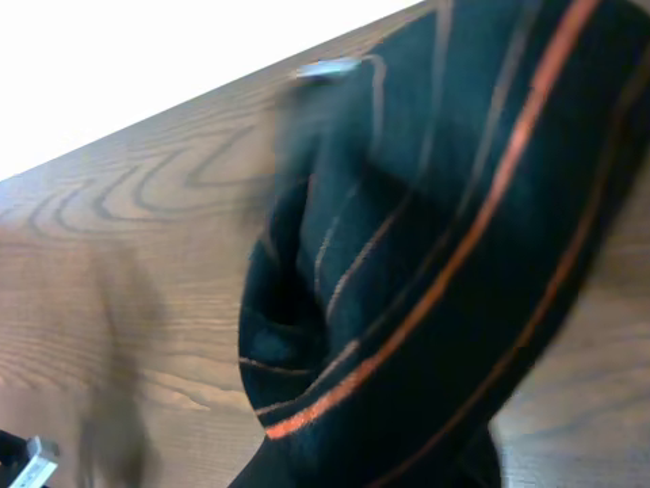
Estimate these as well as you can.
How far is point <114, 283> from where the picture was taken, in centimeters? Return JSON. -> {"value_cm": 57.1}
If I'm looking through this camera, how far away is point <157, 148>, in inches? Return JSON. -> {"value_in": 22.2}
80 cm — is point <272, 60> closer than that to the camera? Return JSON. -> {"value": true}
